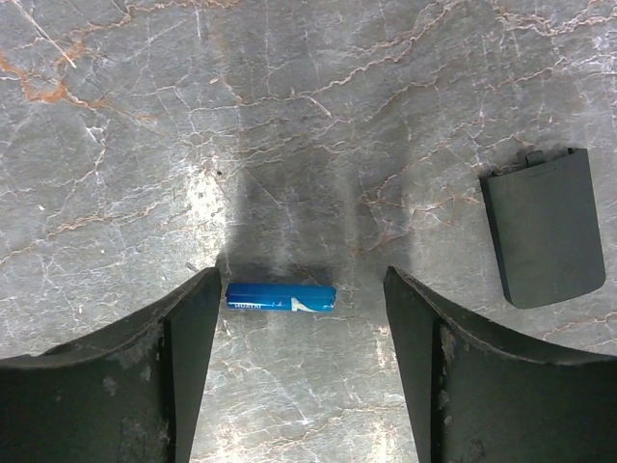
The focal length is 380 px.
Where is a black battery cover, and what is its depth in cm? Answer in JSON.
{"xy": [545, 227], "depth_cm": 14.3}
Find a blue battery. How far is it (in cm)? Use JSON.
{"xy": [281, 298], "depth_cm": 14.7}
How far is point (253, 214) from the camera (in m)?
0.15
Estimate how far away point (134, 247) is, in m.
0.15
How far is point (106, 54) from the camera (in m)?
0.14
